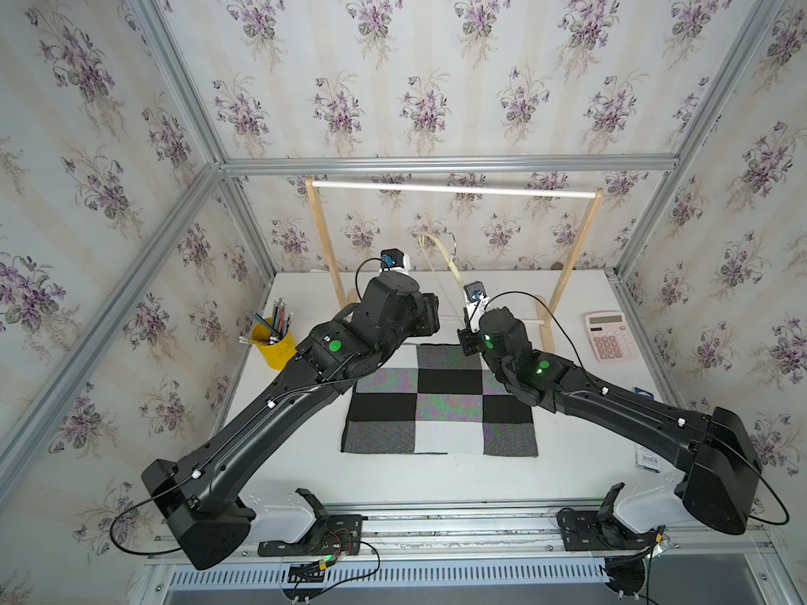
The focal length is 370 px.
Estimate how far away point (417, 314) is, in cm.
59.5
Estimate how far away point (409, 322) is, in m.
0.572
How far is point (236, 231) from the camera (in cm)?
108.8
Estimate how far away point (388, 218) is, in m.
1.128
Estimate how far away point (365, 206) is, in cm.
110.7
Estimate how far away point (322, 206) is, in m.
1.099
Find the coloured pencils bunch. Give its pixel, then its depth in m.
(276, 331), 0.957 m
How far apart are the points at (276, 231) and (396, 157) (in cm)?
46.6
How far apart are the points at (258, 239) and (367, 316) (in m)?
0.833
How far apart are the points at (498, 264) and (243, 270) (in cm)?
81.0
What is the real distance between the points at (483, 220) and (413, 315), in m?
0.644
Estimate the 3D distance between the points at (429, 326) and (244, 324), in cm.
76.6
